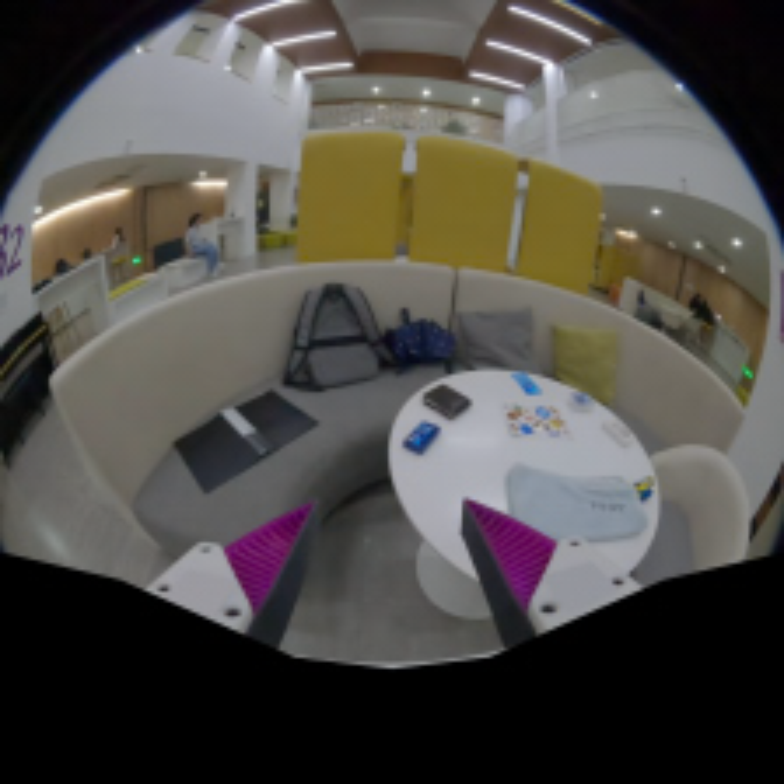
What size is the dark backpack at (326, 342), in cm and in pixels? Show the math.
Actual size ≈ 42.4 cm
Endpoints: (306, 297), (344, 383)
Apparent size = √((344 − 306)² + (383 − 297)²) = 94 px
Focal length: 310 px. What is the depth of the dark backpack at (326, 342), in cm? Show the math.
Depth = focal length × actual size ÷ apparent size = 310 × 42.4 ÷ 94 = 139.8 cm
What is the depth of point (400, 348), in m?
1.41
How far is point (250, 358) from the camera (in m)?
1.22
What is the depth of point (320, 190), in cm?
132.9
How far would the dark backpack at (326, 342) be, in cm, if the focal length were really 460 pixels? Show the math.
Depth = focal length × actual size ÷ apparent size = 460 × 42.4 ÷ 94 = 207.5 cm
